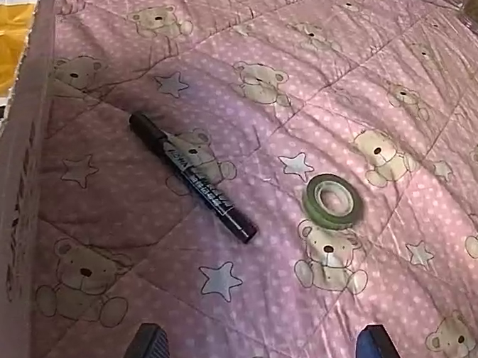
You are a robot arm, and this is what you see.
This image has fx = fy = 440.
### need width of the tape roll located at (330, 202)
5.1 cm

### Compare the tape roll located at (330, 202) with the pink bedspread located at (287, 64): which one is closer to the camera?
The tape roll

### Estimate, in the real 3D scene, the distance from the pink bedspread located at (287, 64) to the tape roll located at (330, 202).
16.0 cm

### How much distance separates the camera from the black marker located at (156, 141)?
32.1 cm

